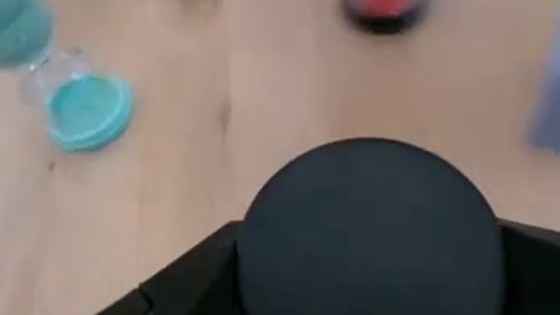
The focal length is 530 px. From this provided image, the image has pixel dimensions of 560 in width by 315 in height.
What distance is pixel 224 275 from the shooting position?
0.274 ft

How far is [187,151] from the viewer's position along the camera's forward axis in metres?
0.258

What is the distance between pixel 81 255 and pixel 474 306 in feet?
0.662

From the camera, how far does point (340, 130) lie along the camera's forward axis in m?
0.248

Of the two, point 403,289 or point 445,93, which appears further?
point 445,93

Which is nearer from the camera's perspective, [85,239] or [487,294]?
[487,294]

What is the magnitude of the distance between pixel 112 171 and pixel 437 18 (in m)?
0.179

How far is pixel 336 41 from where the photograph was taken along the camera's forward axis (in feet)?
0.892

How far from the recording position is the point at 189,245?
235 millimetres

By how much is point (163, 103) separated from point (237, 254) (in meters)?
0.196

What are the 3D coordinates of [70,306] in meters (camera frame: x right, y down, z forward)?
(-0.089, 0.064, 0.233)

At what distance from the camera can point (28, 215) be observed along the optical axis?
0.848 ft

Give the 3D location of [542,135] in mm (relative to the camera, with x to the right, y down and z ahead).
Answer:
(113, -9, 219)

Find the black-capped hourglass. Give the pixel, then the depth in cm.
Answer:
[369,263], 8.6 cm

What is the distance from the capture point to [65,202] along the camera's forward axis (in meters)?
0.258

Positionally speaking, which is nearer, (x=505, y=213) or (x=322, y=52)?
(x=505, y=213)

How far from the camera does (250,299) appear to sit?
0.086 metres

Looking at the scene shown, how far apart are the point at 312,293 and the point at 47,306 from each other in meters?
0.188
